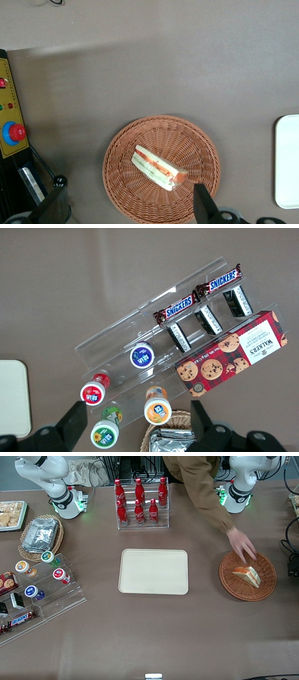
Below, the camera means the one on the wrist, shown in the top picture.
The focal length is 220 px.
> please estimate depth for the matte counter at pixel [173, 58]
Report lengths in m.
0.548 meters
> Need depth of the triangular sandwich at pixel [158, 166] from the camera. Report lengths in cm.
51.5 centimeters
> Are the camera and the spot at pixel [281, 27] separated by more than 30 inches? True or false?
false
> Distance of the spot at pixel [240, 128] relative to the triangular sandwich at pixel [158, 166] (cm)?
23.9 centimeters
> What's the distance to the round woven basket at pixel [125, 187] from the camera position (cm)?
58.2 centimeters
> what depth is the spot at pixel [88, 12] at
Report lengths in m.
0.546 meters
